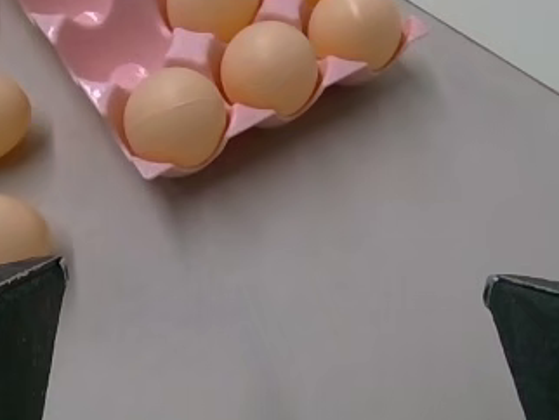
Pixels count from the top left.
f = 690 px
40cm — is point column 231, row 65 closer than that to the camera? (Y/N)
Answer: Y
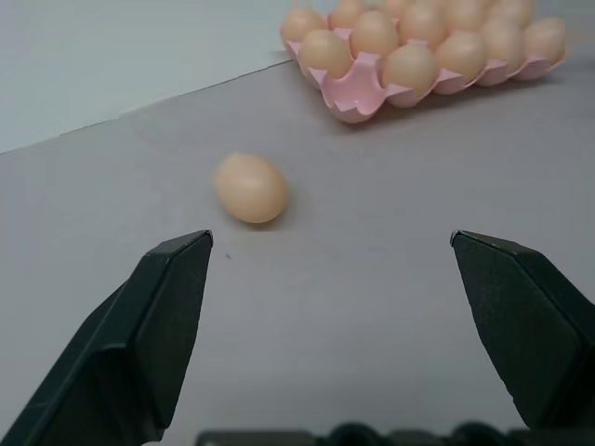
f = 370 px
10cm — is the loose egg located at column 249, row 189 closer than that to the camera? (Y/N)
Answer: N
